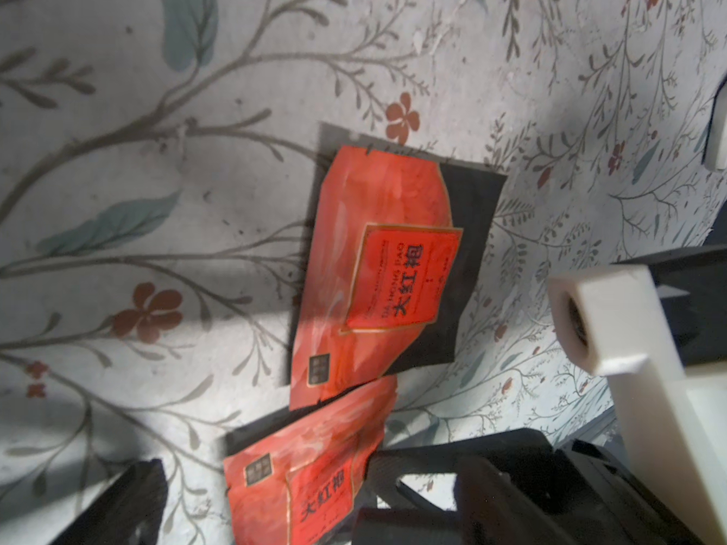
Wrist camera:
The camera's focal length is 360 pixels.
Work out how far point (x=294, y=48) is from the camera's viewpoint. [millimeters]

~83 millimeters.

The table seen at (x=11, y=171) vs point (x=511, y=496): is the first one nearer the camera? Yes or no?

Yes.

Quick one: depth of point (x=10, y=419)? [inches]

~2.6 inches.

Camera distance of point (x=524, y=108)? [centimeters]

~15.5 centimeters.

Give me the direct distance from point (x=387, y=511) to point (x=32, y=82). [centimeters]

~15.4 centimeters.

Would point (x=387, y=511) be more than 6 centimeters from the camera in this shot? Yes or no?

Yes.

